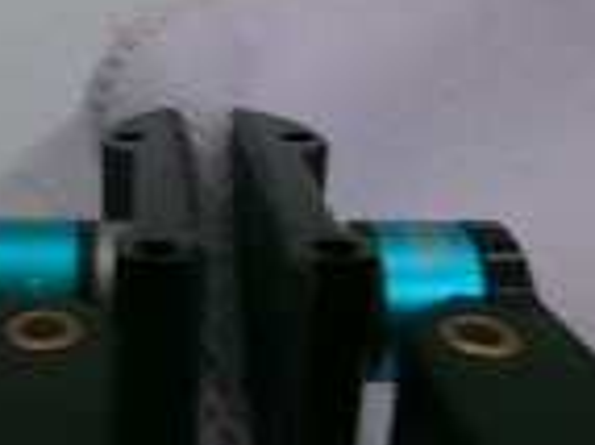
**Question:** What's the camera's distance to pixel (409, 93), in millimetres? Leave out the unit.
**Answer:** 149

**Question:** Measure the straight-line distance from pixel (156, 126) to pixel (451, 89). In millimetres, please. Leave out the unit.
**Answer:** 64

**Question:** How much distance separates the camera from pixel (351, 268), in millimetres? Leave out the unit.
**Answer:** 82

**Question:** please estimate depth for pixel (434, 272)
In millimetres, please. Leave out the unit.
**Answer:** 86

